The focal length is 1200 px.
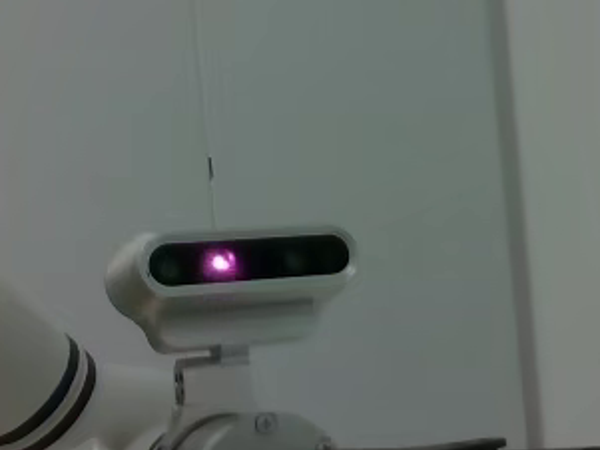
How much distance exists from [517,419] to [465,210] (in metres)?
0.26

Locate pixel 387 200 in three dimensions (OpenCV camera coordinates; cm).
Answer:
(10.5, -3.0, 143.9)

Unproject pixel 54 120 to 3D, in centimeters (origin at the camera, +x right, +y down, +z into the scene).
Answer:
(-28.5, -12.2, 142.9)

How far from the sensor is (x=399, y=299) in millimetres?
1447

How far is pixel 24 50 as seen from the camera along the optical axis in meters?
1.42

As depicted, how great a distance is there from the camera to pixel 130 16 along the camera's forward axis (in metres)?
1.42

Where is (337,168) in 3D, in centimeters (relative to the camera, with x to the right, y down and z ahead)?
(4.5, -6.8, 143.7)

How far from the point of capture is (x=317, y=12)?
1.43 m

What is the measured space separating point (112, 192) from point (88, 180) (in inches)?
1.21

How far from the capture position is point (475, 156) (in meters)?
1.44

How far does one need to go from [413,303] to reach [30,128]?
495mm

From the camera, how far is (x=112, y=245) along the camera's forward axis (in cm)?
144.1

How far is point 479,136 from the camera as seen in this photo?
4.709 feet

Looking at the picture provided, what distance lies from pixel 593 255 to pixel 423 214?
0.968 ft

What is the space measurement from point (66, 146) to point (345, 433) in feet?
1.56

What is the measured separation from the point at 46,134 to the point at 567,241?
61.3 cm

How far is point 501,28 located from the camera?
1.41m

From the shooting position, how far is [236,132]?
56.37 inches
